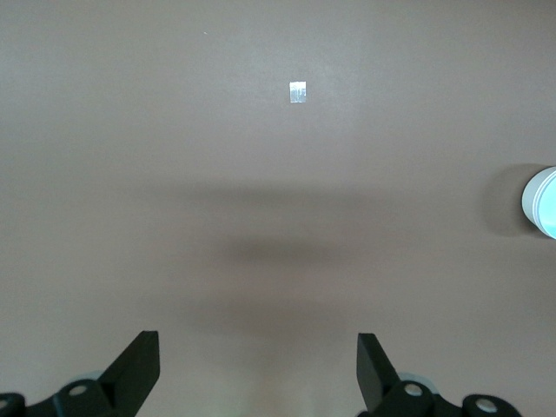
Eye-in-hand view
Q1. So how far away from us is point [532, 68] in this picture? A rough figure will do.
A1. 19 inches

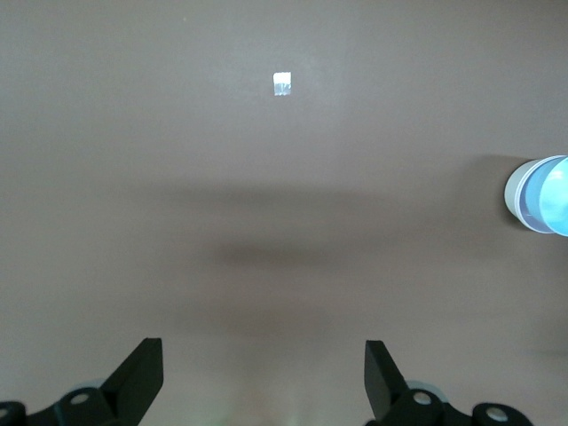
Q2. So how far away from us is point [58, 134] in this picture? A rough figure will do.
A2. 20 inches

